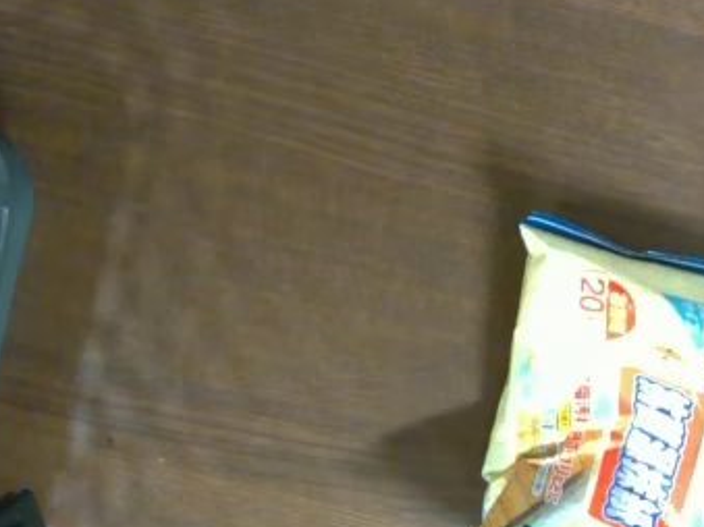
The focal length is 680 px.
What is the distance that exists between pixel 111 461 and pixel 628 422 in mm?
268

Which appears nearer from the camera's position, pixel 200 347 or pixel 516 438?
pixel 516 438

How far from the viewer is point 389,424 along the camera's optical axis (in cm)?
35.6

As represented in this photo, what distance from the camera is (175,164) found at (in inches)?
14.05

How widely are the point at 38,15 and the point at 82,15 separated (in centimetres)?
2.3

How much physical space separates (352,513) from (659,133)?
25.7 centimetres

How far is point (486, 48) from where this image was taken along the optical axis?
13.60 inches

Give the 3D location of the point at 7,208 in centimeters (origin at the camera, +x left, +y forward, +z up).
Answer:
(16.5, 33.1, 2.6)

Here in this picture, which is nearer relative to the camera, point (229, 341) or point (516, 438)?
point (516, 438)

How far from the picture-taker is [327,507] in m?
0.360

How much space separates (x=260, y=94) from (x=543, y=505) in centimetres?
24.9

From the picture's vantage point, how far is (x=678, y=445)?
30.5cm

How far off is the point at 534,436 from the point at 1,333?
278 mm

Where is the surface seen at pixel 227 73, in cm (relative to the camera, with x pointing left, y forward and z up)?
(6.4, 35.4, 9.8)

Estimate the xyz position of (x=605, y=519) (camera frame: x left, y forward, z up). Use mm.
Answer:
(-120, 308, -121)

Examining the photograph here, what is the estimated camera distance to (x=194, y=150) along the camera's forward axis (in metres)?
0.356

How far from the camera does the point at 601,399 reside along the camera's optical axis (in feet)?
1.027

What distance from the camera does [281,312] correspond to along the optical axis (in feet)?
1.171

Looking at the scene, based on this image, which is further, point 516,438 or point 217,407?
point 217,407

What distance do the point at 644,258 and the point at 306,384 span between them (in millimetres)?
184

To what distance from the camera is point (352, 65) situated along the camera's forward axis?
1.148ft
